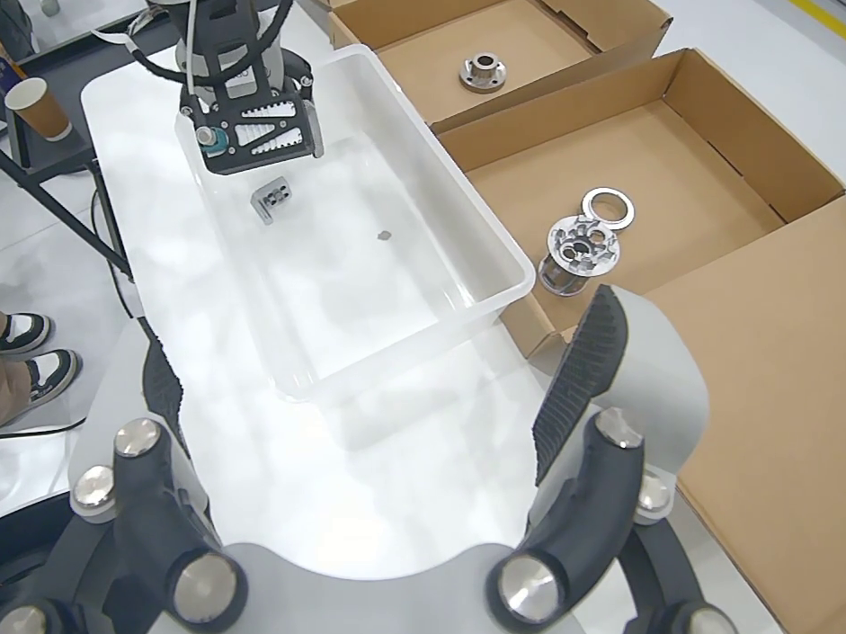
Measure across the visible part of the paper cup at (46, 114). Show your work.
True size ≈ 14.6 cm
Endpoints: (17, 85), (66, 134)
Size in pixels = sqrt((66 - 17)^2 + (134 - 85)^2) = 69 px
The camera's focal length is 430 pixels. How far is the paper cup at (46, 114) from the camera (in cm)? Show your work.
Depth = focal length * true size / size in pixels = 430 * 14.6 / 69 = 91.0 cm
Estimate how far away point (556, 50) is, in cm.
54.9
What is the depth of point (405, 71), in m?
0.544
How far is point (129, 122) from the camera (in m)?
0.531
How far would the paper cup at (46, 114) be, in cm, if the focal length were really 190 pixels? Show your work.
Depth = focal length * true size / size in pixels = 190 * 14.6 / 69 = 40.2 cm
